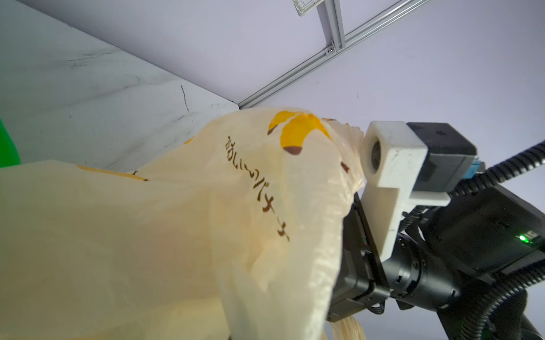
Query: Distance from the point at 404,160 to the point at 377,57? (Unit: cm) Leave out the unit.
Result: 66.0
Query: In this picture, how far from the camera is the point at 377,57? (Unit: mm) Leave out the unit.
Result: 636
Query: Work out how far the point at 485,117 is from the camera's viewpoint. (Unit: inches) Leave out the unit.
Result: 21.7
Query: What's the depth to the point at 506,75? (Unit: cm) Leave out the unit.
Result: 53.3
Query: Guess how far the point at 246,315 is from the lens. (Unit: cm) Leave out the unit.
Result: 6.9
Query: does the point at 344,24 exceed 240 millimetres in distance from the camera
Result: yep
